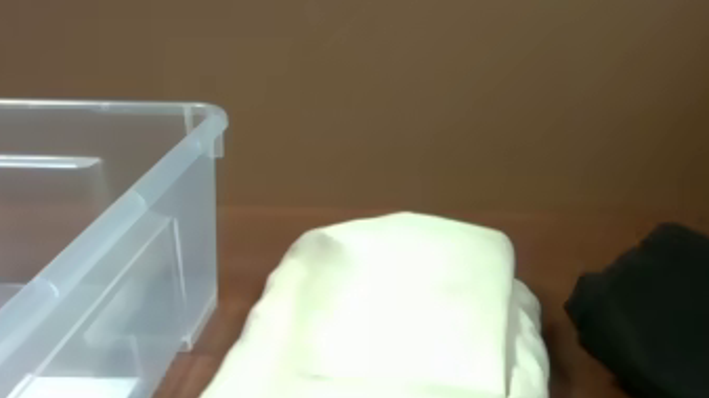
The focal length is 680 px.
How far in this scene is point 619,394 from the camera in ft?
1.238

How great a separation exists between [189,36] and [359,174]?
0.607 feet

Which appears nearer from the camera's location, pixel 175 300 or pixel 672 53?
pixel 175 300

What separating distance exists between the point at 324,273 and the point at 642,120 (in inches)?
12.91

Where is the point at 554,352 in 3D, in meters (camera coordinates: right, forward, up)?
(0.127, 0.419, -0.098)

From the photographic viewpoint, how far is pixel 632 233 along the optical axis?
56.8 cm

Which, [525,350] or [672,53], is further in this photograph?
[672,53]

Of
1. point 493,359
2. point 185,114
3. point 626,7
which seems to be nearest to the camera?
point 493,359

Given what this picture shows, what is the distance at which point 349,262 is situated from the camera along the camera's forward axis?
444 mm

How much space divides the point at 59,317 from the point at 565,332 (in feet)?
1.002

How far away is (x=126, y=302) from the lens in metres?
0.340

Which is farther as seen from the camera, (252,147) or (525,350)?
(252,147)

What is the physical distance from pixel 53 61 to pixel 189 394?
1.147 feet

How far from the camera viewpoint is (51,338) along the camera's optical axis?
0.871 ft

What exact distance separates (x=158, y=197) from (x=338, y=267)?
0.435 ft

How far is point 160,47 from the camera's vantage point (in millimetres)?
592

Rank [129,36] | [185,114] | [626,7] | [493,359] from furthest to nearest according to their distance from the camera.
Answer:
[129,36] → [626,7] → [185,114] → [493,359]

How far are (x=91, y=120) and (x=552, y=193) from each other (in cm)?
38.7

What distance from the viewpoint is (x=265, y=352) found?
0.368m

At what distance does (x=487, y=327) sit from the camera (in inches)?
14.66

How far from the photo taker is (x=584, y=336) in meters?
0.370

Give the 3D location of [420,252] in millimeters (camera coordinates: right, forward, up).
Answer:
(44, 444, -35)

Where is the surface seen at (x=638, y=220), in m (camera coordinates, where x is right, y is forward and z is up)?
(0.256, 0.589, -0.020)
